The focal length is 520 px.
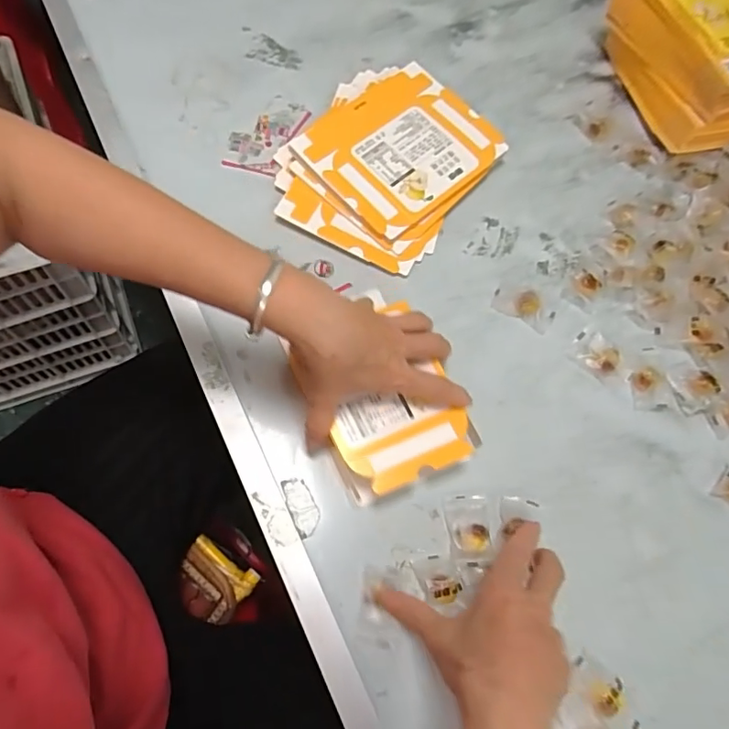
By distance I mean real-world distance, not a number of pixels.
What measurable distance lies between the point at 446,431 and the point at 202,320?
223 mm

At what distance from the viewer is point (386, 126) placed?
529mm

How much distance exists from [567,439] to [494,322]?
118 mm

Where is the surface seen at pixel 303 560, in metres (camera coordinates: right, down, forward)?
(-0.049, 0.152, 0.389)

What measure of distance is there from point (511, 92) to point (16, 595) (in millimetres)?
639

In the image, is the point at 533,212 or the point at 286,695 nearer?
the point at 286,695

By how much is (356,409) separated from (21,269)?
1.885 feet

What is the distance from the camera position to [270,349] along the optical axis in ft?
1.45

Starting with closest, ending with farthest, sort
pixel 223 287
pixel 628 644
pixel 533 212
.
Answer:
pixel 223 287 → pixel 628 644 → pixel 533 212

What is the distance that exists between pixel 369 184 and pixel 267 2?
275 mm

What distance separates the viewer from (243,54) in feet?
1.90

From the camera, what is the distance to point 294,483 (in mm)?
408

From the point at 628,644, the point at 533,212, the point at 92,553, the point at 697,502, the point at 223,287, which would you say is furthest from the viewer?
the point at 533,212

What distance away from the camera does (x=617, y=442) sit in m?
0.47

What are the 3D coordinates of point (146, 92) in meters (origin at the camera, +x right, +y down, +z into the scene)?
(-0.245, -0.297, 0.567)

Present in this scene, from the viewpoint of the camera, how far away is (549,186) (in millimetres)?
563

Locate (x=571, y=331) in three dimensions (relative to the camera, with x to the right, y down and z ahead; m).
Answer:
(0.177, -0.026, 0.496)

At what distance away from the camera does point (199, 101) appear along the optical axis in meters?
0.55

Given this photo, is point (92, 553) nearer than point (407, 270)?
Yes

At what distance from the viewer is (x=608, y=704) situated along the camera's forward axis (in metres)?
0.37

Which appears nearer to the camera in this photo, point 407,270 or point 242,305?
point 242,305

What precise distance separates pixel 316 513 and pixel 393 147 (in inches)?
13.83

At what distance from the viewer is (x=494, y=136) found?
21.63 inches
